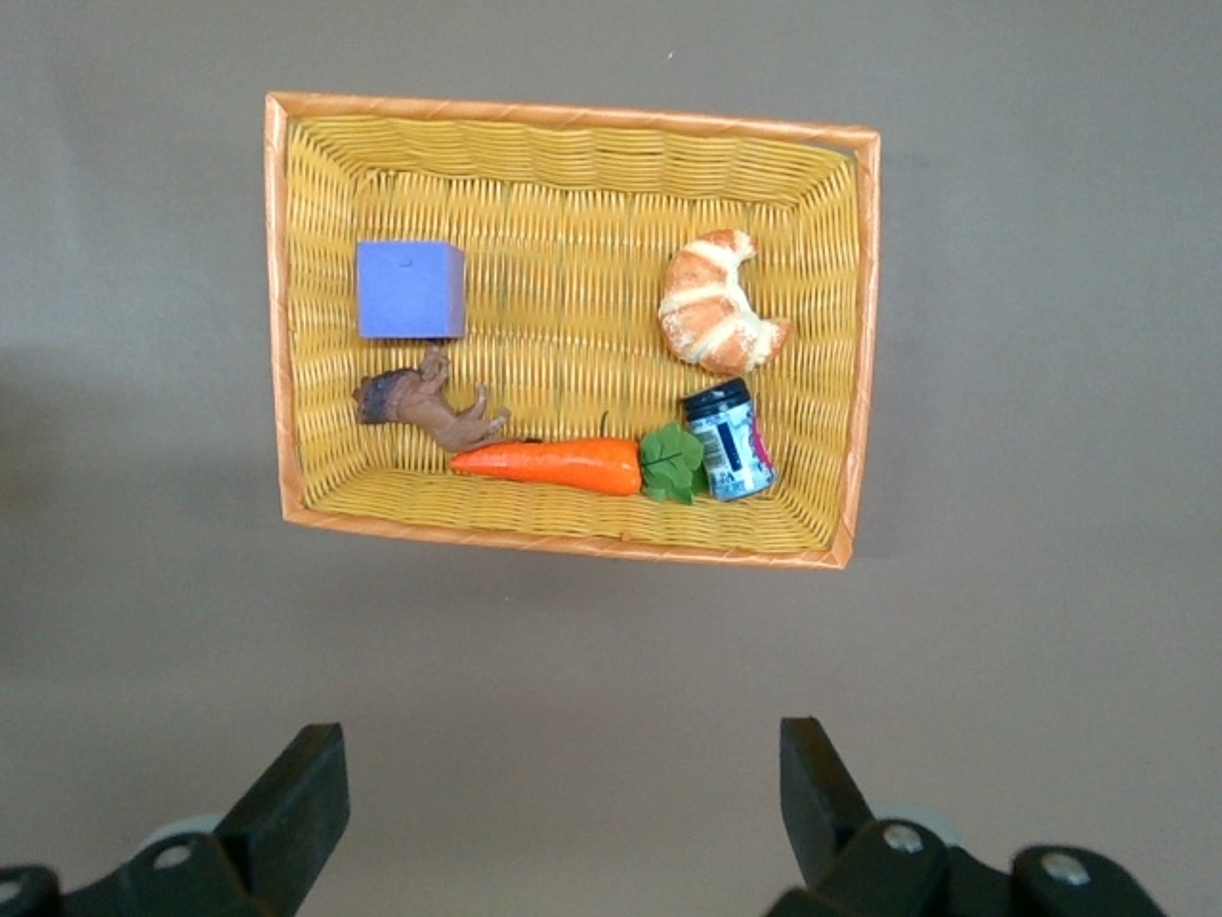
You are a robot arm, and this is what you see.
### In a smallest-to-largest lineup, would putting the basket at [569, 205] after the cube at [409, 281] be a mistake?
no

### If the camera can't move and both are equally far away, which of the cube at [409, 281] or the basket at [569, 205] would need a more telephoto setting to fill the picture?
the cube

